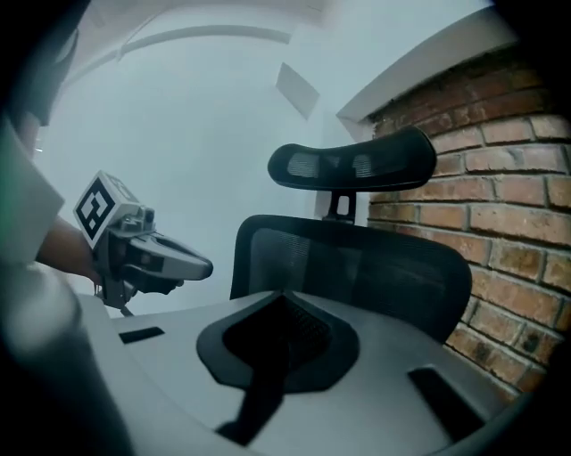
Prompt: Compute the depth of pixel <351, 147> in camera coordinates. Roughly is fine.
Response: About 26 cm.

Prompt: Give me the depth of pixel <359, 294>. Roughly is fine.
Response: About 22 cm.

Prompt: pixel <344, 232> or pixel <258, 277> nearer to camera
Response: Pixel <344, 232>.

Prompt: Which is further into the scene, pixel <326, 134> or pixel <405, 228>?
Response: Pixel <326, 134>.

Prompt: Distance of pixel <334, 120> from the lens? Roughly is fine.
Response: About 38 cm.

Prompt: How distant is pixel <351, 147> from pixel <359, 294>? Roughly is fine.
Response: About 31 cm.

